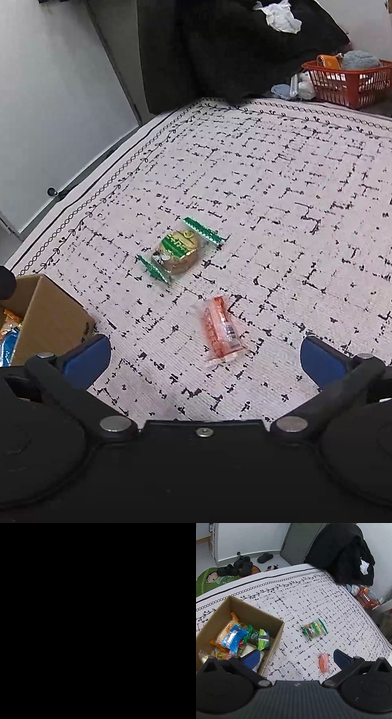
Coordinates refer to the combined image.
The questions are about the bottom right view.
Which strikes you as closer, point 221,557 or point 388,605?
point 388,605

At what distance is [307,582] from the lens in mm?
486

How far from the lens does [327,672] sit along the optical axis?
0.291 meters

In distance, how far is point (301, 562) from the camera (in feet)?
4.110

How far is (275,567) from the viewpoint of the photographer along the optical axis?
1.032 m

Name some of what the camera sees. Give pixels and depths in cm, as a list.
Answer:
- orange snack stick [323,662]: 29.6 cm
- green-ended biscuit packet [314,629]: 34.1 cm
- blue packet [234,638]: 22.9 cm
- cardboard box [274,643]: 20.5 cm
- black garment [342,551]: 45.2 cm
- green cartoon mat [208,580]: 81.6 cm

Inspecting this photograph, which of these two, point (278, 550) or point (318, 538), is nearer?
point (318, 538)

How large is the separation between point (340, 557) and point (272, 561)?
1.066 metres

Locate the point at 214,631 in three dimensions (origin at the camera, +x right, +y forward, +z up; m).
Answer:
(-0.187, 0.216, -0.024)

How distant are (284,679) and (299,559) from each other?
135.7cm

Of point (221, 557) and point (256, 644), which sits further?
point (221, 557)

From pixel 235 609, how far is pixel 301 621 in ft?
0.672

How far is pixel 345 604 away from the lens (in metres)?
0.487

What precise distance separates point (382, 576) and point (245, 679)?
1066 millimetres

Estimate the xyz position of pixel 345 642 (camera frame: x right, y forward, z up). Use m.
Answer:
(0.186, 0.371, -0.078)

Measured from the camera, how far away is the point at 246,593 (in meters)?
0.360

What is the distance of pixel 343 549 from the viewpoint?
1.436ft

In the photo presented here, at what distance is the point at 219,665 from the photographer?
70 millimetres
